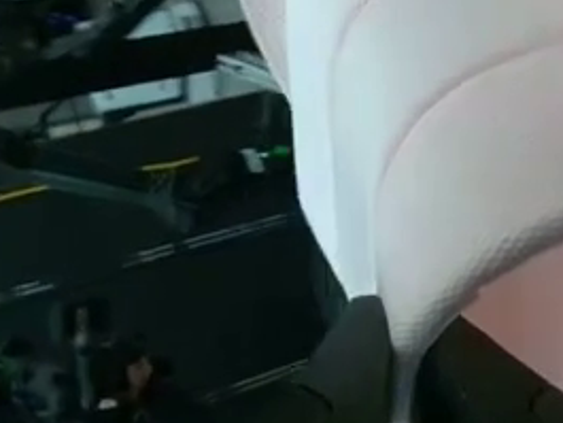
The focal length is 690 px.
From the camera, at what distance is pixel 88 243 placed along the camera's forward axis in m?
2.604

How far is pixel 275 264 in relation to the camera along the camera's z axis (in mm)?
2620

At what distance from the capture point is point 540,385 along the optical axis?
72 millimetres

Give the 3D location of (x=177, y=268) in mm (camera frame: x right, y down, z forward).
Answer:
(-378, 211, 2581)

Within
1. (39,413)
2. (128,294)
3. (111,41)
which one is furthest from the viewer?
(128,294)

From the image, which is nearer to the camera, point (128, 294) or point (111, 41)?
point (111, 41)

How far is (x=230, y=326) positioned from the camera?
8.003 feet

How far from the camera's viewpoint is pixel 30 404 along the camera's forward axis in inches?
28.91

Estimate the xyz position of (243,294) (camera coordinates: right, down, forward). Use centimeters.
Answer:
(-13.4, 30.1, 252.8)

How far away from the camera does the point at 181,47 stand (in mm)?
654

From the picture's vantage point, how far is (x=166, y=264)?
258.4 cm

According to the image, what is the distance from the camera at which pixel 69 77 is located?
62.4 cm

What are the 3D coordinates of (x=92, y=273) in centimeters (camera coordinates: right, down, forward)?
(-67.3, 22.1, 252.7)

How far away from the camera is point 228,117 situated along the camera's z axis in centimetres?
283.6

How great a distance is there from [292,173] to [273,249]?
178.8cm

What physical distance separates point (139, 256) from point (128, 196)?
1.775m

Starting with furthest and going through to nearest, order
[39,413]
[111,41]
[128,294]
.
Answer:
[128,294]
[39,413]
[111,41]

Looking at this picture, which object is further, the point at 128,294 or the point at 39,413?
the point at 128,294

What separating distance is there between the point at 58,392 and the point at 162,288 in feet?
5.881

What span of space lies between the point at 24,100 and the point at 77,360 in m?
0.287

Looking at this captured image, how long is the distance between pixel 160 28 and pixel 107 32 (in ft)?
0.173
